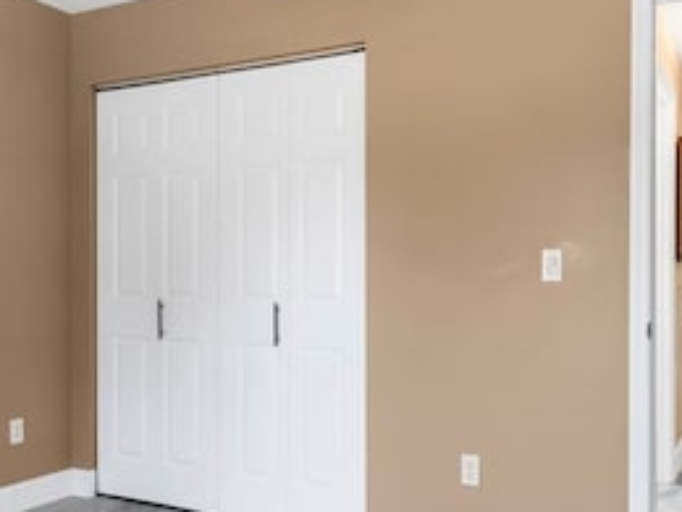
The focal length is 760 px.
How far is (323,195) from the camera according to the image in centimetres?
341

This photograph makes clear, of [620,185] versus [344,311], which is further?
[344,311]

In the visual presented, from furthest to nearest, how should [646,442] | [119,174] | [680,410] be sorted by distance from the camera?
[680,410] → [119,174] → [646,442]

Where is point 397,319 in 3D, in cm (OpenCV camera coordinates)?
(23, 27, 319)

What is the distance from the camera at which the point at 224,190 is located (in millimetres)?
3684

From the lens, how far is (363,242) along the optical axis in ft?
10.8

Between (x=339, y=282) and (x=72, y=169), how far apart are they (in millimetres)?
1730

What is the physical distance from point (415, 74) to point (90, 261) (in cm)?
204

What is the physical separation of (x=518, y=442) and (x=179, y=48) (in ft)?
8.00

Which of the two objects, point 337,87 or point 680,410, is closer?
point 337,87

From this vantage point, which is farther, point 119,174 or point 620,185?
point 119,174

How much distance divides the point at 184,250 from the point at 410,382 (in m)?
1.36

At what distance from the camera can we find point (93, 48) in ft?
13.3

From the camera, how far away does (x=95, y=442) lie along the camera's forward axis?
4.02m

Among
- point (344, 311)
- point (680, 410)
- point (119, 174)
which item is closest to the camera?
point (344, 311)

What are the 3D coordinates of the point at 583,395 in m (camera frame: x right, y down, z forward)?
(0.90, 0.52, 2.82)

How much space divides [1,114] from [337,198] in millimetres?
1748

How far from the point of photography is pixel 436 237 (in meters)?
3.12

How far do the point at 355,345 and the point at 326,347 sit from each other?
15 centimetres

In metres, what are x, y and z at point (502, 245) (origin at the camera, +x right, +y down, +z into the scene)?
(0.63, -0.04, 2.99)

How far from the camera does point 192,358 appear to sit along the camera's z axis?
12.4 feet

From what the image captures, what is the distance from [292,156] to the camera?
3.49 m

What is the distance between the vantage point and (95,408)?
402cm
